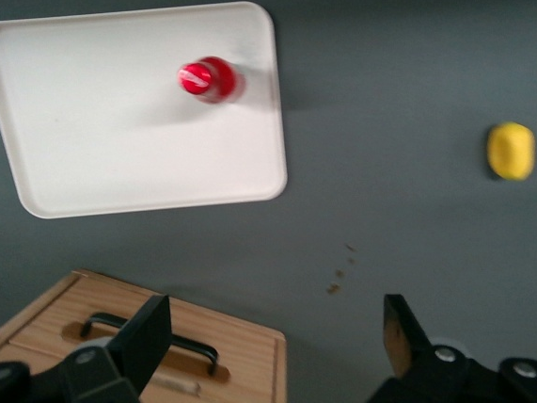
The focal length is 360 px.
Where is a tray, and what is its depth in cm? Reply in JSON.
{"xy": [104, 134], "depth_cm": 50.1}
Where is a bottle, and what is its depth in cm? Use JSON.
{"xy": [211, 78], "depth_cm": 35.7}
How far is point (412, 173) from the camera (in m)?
0.53
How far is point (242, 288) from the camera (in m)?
0.56
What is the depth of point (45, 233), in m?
0.53
